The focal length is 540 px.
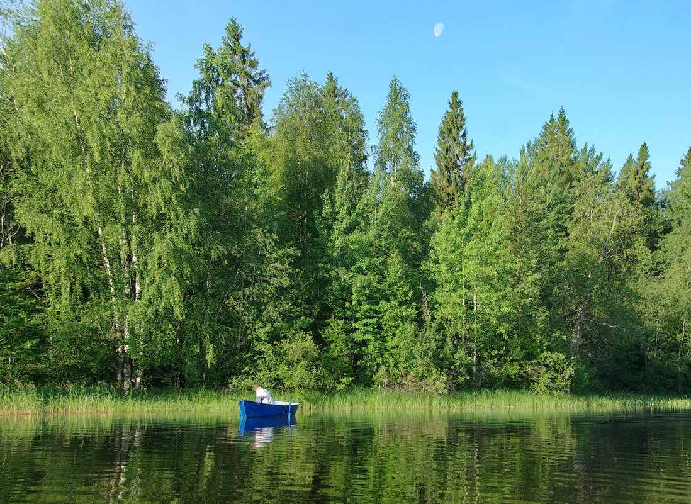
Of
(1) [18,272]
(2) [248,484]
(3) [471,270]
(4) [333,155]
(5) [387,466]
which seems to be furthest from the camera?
(4) [333,155]

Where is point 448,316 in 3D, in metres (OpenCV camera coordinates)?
(6.86, 4.28, 35.97)

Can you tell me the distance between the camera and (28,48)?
2853 cm

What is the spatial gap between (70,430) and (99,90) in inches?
687

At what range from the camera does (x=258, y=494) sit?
9461 mm

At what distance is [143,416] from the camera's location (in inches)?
934

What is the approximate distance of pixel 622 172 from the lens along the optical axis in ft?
193

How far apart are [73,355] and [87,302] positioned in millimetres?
2755

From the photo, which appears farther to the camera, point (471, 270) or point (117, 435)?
point (471, 270)

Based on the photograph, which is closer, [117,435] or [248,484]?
[248,484]

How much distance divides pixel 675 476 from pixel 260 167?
29319 millimetres

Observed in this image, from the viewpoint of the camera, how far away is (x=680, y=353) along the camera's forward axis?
45812 mm

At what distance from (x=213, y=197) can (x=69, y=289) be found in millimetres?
9676

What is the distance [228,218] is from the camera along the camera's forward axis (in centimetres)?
3344

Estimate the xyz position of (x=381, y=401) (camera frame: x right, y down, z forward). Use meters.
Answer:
(2.02, 8.34, 30.19)

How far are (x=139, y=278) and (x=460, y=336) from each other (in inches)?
871

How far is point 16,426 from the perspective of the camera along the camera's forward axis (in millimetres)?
19047

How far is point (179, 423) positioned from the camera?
827 inches

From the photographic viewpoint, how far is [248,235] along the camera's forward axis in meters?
33.3

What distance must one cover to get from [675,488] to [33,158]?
3121cm

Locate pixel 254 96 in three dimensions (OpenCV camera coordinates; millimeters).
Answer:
(-8014, -13698, 47562)

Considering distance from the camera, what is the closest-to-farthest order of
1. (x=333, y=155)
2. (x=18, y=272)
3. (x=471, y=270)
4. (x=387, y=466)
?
(x=387, y=466) → (x=18, y=272) → (x=471, y=270) → (x=333, y=155)

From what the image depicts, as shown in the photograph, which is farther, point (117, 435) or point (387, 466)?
point (117, 435)
